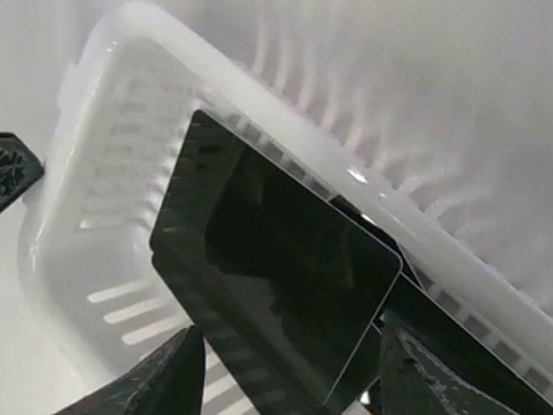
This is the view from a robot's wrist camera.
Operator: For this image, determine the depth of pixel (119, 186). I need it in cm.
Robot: 21.0
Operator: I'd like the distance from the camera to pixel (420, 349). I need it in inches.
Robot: 4.9
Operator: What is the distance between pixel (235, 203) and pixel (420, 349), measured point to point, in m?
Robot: 0.077
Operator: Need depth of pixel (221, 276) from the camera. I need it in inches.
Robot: 7.4
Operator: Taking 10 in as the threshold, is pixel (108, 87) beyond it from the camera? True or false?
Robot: False.
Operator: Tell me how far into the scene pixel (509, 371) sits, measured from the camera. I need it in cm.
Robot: 14.2
